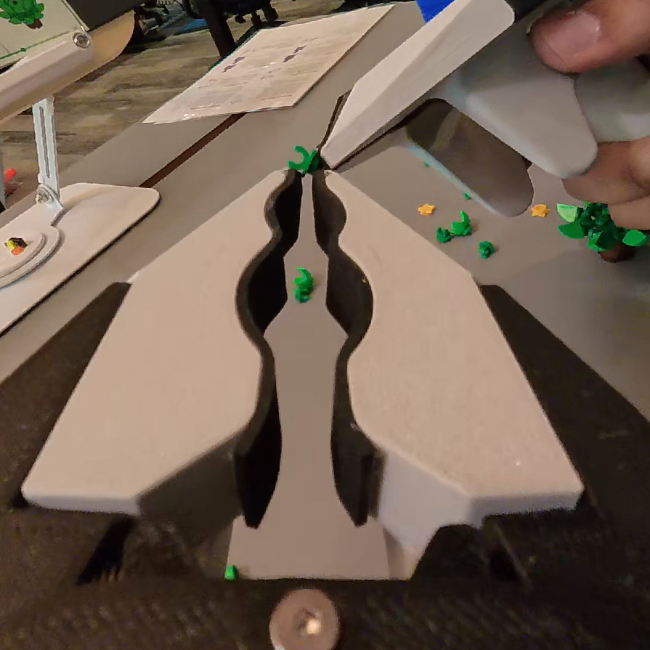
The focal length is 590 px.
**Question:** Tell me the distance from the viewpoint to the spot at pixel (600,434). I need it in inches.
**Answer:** I'd estimate 3.0 in.

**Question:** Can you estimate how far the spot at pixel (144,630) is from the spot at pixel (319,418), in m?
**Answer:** approx 0.210 m

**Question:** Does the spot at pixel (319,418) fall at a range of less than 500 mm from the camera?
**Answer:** yes

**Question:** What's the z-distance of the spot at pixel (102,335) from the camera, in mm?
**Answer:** The camera is 86 mm from the spot at pixel (102,335).

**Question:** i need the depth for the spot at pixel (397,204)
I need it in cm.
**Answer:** The spot at pixel (397,204) sits about 36.4 cm away.

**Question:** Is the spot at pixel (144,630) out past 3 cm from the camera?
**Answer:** yes

